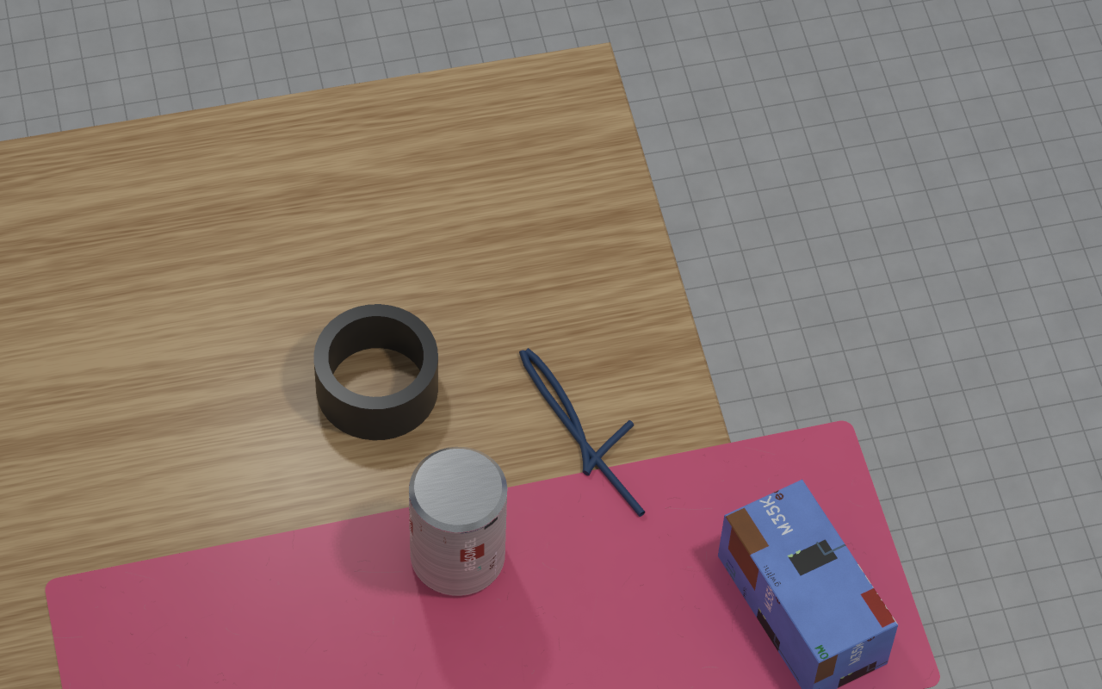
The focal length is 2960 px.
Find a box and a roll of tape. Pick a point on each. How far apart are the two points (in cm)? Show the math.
Box: pixel (807, 589), depth ≈ 222.9 cm
Roll of tape: pixel (371, 335), depth ≈ 239.6 cm
Gap across the image ≈ 38.9 cm
Depth gap = 239.6 - 222.9 = 16.7 cm
Straight-line distance = sqrt(gap across the image^2 + depth gap^2) = sqrt(38.9^2 + 16.7^2) = 42.3 cm
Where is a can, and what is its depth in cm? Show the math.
Position in the image: (457, 520)
Opposite edges: (410, 521), (505, 521)
Span in pixels = 505 - 410 = 95 px
Actual span ≈ 7.2 cm
Distance = focal length * actual span / span in pixels = 2960 * 7.2 / 95 = 224.3 cm
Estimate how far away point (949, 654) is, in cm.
309.2
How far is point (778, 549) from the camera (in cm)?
224.7
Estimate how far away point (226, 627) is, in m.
2.27
